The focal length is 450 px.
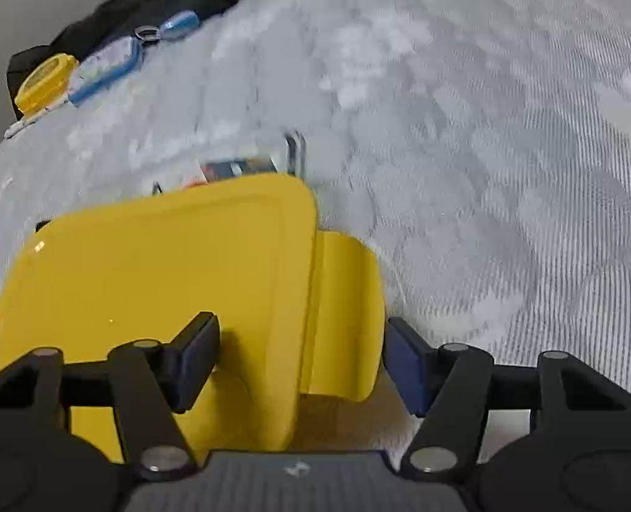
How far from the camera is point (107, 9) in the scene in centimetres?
89.2

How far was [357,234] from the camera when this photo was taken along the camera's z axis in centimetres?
27.1

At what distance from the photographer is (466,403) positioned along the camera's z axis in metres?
0.075

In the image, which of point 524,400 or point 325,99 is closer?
point 524,400

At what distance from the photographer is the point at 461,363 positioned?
0.091m

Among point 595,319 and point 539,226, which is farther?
point 539,226

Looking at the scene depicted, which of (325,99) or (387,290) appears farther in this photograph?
(325,99)

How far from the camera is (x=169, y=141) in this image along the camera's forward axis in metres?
0.447

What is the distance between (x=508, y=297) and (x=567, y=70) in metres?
0.217

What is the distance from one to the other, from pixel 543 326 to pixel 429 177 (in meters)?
0.126

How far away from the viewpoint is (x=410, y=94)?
1.154 ft

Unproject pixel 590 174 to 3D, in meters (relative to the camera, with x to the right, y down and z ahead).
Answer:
(0.162, -0.044, 0.232)

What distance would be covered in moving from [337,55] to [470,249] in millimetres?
304

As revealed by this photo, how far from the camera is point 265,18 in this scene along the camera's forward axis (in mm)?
639

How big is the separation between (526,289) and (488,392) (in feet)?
0.472

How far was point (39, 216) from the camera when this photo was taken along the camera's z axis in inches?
17.88

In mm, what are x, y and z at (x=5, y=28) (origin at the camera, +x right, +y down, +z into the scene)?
(-1019, -732, 1123)
